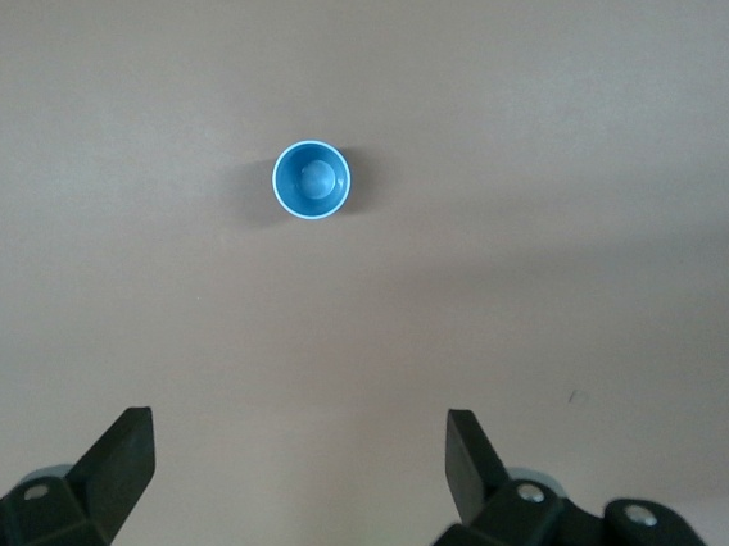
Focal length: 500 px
the blue cup above/below tool axis (wrist cam) ... 4.6 inches up
the blue cup forward distance from tips along the gripper's axis ... 16.6 inches
